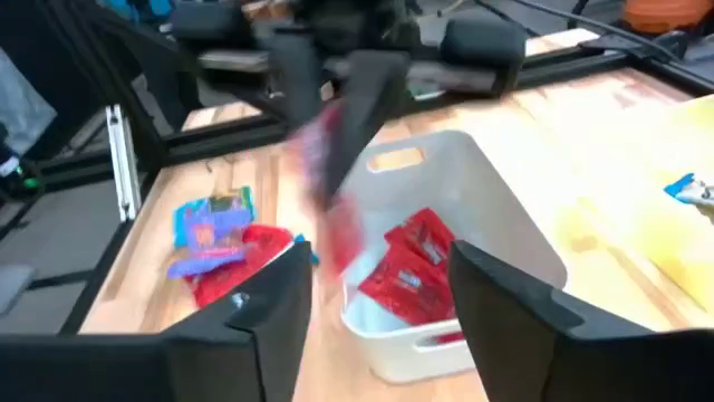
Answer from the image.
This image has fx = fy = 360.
The remaining forward travel before the fingers are even with the white bin at (469, 223) is 22.5 cm.
Centering the tool tip on the white bin at (469, 223) calls for a sideways translation of 10.0 cm to the right.
